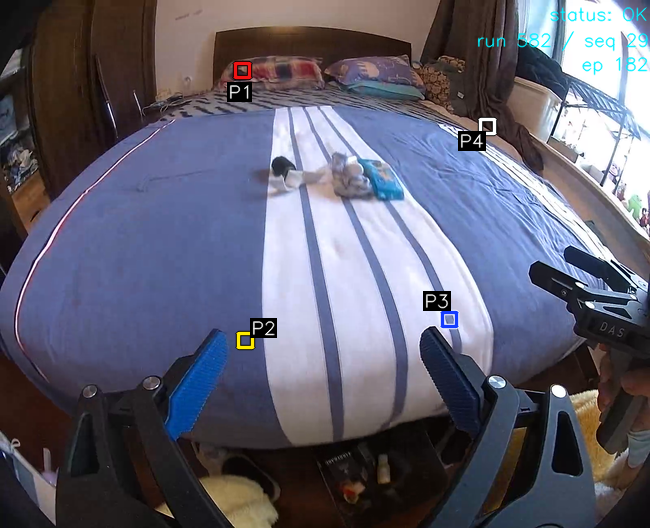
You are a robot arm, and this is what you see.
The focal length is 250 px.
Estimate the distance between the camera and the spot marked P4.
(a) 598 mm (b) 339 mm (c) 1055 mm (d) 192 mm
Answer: c
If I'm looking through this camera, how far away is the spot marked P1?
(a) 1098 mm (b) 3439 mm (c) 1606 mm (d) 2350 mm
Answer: a
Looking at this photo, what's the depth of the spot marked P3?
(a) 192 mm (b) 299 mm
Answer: a
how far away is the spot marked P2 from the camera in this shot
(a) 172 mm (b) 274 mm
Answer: a
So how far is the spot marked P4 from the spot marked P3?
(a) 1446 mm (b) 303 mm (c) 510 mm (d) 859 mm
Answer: a
